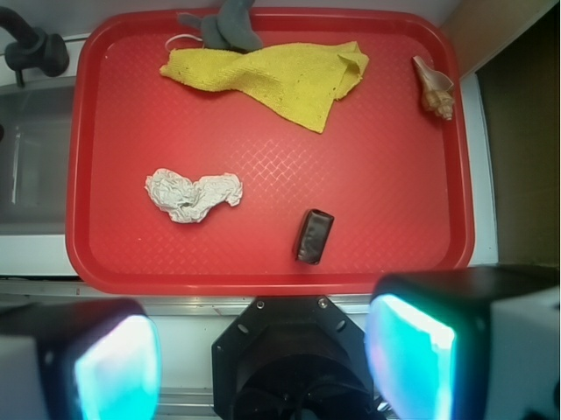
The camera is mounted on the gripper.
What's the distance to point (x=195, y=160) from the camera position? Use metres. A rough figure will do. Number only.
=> 0.29
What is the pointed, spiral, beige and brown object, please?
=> A seashell.
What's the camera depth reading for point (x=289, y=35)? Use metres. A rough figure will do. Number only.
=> 0.31
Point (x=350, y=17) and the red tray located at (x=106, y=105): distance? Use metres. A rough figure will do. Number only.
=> 0.28
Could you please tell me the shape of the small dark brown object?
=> A small rectangular block.
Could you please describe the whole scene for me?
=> A red tray sits on a white surface beside a sink, holding a yellow cloth, a crumpled piece of white paper, a shell, a small dark block and a grey item at its far edge. Part of a faucet is visible at the left, and dark gripper parts with a bright bluish glow are at the bottom.
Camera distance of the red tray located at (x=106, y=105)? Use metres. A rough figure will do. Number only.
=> 0.30
